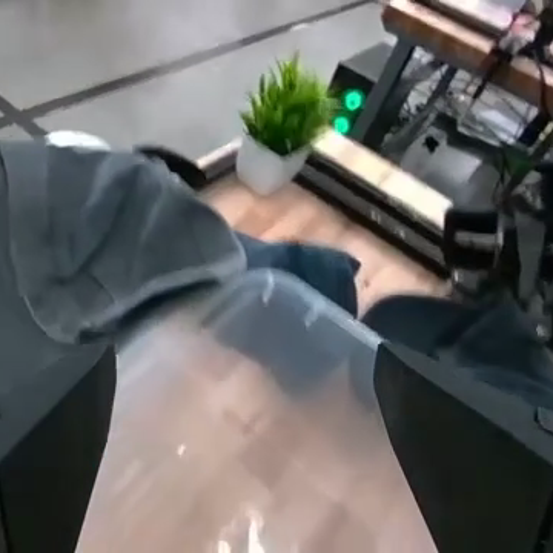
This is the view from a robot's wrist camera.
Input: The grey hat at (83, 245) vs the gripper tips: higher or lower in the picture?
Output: higher
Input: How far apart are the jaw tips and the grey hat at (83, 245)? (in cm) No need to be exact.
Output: 30 centimeters
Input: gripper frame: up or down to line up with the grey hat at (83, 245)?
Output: down
